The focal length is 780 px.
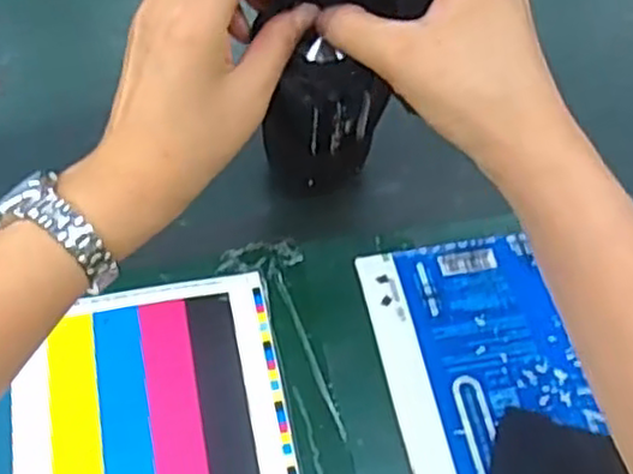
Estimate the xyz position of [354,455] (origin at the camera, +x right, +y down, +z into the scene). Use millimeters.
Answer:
(18, 113, 422)

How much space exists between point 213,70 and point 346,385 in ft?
0.644

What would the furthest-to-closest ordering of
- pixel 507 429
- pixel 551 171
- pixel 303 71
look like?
pixel 507 429 → pixel 303 71 → pixel 551 171

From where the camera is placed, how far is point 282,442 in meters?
0.422

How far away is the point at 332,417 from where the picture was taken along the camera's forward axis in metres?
0.430

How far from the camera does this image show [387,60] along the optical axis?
335mm

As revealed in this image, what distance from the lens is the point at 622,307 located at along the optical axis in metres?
0.315

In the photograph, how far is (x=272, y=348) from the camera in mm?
444

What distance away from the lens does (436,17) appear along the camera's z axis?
33.9 centimetres

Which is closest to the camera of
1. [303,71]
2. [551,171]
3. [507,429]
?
[551,171]

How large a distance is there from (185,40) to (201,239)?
0.183m

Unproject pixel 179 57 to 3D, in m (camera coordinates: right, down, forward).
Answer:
(-0.058, -0.076, 0.322)

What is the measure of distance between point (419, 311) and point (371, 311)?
27 mm

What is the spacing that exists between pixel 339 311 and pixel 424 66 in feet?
0.576

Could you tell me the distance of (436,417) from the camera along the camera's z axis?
0.436 metres

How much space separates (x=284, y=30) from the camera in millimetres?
360

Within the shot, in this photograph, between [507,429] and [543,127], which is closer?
[543,127]

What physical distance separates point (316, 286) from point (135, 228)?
159 millimetres

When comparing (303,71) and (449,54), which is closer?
(449,54)

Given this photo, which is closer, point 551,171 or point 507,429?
point 551,171

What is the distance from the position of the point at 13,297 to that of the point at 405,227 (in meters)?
0.262

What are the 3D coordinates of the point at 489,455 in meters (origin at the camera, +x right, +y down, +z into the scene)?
(0.088, 0.113, 0.430)

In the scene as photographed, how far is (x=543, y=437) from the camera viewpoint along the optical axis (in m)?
0.436
